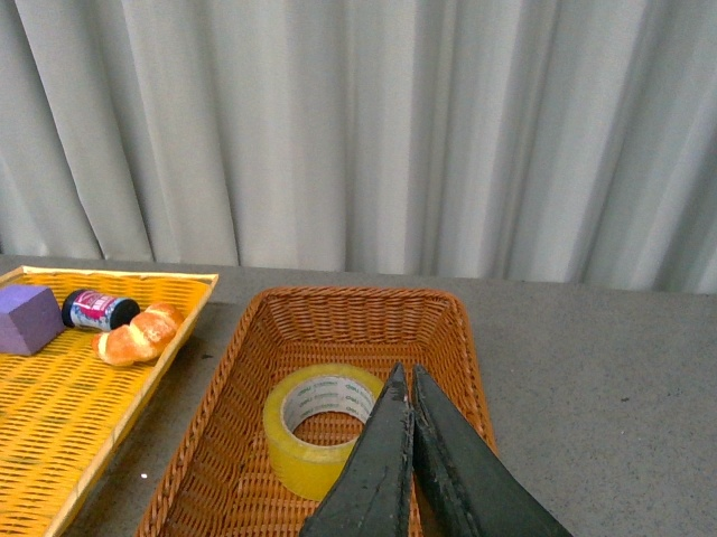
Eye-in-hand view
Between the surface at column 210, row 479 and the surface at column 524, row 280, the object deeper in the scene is the surface at column 524, row 280.
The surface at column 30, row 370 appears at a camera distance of 49.8 cm.
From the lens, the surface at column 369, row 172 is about 64.4 cm away.
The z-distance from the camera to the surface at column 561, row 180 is 62.7 cm.
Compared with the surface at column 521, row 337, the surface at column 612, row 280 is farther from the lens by 13.0 cm.
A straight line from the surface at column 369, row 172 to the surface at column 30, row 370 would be 48.4 cm long.
